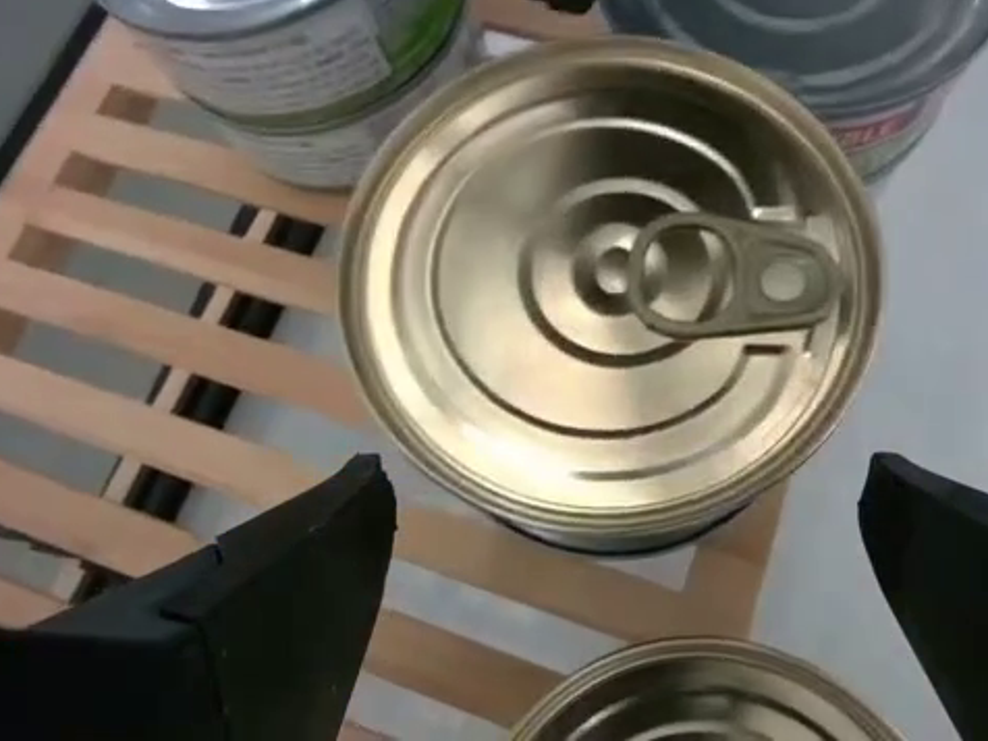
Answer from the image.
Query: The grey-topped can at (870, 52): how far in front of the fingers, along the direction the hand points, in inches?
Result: 2 in
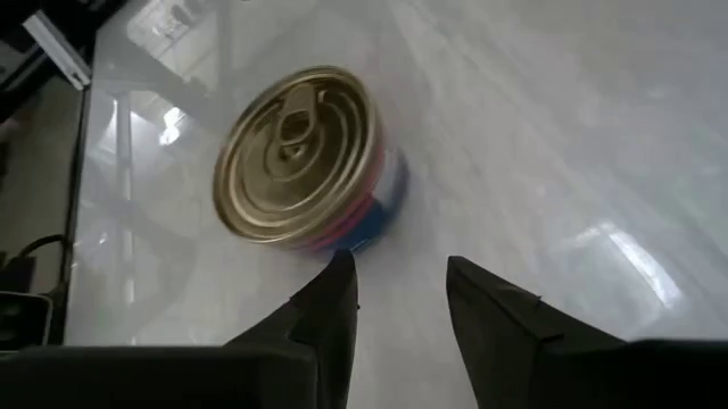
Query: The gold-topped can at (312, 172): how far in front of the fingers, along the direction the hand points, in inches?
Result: 2 in
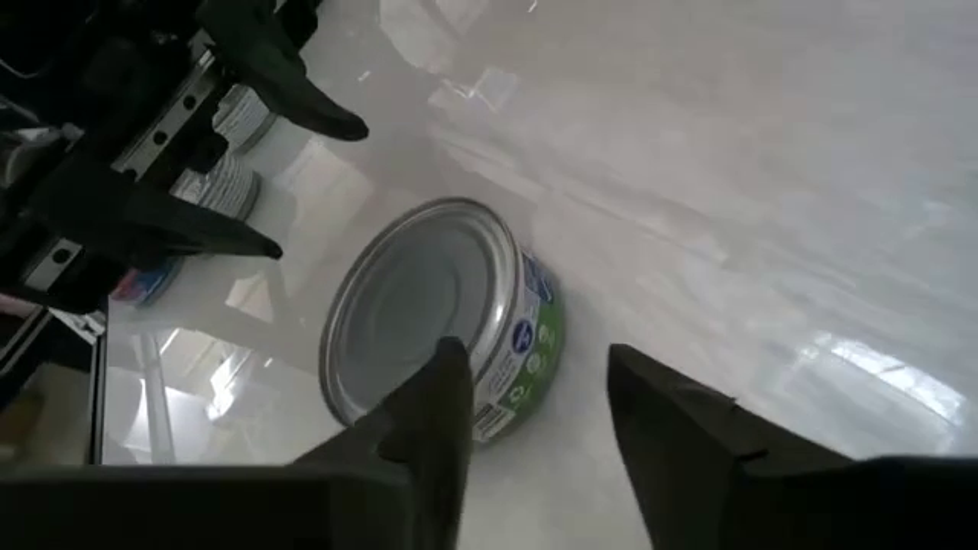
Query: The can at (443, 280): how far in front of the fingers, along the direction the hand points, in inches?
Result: 2 in
